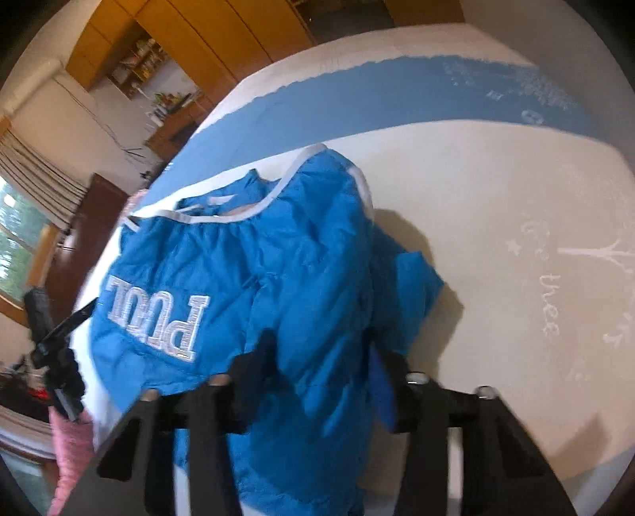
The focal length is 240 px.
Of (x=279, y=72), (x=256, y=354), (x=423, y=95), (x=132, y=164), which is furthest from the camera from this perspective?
(x=132, y=164)

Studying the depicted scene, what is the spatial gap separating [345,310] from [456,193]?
152 millimetres

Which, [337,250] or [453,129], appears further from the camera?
[453,129]

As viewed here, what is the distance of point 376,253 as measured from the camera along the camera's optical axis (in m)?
0.145

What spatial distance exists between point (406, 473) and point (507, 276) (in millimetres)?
152

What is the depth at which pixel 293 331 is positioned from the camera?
0.360ft

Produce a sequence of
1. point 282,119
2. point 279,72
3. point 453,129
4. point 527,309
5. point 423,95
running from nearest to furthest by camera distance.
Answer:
point 527,309, point 453,129, point 423,95, point 282,119, point 279,72

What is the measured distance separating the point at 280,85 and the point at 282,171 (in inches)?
17.06

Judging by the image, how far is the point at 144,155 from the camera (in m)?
2.117

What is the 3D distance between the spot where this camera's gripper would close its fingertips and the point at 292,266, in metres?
0.042

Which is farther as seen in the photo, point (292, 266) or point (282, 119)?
point (282, 119)

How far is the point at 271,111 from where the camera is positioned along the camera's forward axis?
0.425 metres

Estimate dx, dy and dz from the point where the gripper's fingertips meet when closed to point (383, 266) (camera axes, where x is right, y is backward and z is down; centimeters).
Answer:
(3.7, -0.9, -4.0)

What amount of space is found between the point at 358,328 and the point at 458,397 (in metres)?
0.059

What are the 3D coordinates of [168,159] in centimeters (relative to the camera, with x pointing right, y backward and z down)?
(-185.8, -236.3, -138.1)

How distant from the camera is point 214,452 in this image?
45mm

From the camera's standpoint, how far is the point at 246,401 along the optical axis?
0.237ft

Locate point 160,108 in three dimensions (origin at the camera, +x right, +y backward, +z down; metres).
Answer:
(-1.988, -2.058, -2.046)

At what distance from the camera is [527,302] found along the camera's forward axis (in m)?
0.121

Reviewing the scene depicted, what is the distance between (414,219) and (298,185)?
0.320 ft

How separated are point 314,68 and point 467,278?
0.663m

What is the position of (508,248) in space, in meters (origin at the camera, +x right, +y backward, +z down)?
(0.141, -0.141, -0.017)

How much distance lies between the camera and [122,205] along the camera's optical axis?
188.1cm

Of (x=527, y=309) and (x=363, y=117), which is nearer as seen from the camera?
(x=527, y=309)

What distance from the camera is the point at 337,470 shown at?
8.7cm

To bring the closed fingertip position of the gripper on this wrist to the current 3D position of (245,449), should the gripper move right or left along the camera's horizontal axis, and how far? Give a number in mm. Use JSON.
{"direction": "left", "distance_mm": 32}

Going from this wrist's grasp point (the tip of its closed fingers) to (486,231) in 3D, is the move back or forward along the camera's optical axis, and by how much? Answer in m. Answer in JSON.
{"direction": "forward", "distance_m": 0.025}
